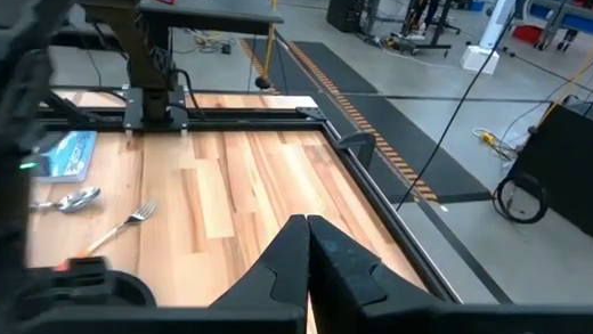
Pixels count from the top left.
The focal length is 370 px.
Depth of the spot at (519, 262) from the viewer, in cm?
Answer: Its depth is about 192.1 centimetres.
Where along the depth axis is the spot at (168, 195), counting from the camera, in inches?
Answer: Roughly 23.5 inches.
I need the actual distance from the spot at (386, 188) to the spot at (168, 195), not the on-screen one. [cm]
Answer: 179.7 centimetres or so.
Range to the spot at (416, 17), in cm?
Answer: Looks like 462.1 centimetres.
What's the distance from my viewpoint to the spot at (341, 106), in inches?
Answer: The depth is 120.0 inches.
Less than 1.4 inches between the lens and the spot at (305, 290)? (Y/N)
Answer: N
